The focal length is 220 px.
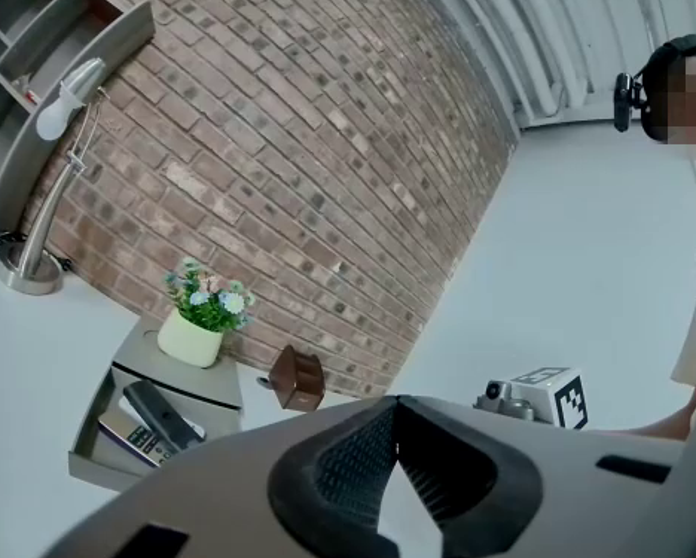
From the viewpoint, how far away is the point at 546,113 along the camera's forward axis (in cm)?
79.4

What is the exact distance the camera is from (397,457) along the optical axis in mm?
96

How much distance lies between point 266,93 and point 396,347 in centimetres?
99.8

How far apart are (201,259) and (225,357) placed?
0.818 ft

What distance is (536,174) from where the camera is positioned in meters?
0.922

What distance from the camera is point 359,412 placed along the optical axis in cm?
8.9

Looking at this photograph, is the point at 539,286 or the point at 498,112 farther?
the point at 498,112

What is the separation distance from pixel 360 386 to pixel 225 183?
836mm

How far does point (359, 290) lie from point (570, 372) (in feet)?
2.201

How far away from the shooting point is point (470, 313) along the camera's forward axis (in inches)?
33.62

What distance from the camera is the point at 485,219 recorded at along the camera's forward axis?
103.0 cm

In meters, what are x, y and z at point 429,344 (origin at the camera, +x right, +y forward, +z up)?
(0.351, 0.922, -0.292)

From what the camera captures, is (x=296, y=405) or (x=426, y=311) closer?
(x=296, y=405)

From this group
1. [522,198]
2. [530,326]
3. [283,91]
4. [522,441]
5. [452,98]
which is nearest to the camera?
[522,441]

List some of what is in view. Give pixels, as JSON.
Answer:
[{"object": "remote", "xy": [161, 417]}]

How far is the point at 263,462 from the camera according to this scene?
55mm

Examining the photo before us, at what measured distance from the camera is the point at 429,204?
0.854 m

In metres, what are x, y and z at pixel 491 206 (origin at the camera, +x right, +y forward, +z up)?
(0.767, 1.040, 0.413)
